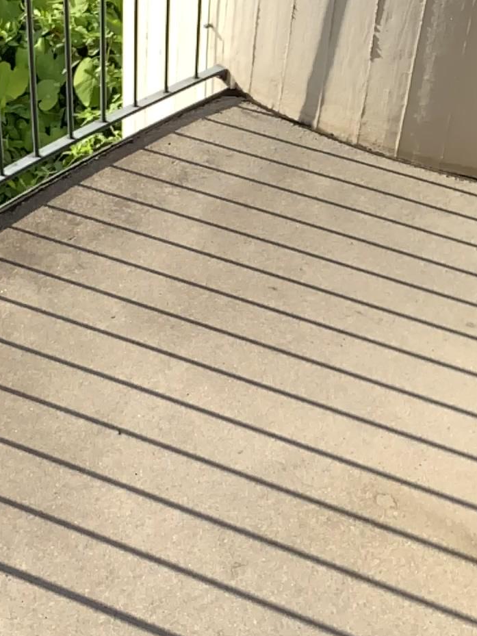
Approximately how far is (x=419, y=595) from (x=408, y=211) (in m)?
1.24

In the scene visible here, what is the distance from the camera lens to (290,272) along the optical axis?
2551 millimetres

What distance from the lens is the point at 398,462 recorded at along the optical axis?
2.08 meters

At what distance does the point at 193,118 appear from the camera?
311 centimetres

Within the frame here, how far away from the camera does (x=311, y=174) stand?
9.57 ft

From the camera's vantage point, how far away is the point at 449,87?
2.87m

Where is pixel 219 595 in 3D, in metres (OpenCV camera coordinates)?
(-0.03, 0.46, 1.80)

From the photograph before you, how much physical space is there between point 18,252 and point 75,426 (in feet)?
1.98

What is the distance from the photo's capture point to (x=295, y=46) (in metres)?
3.04

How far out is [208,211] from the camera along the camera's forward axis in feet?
8.96

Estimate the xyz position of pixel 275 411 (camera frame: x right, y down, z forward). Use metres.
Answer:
(0.07, 0.18, 2.17)

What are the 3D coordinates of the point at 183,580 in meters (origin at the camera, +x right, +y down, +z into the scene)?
(-0.09, 0.43, 1.82)

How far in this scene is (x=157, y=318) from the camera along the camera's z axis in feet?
7.78

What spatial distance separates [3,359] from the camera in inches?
87.4
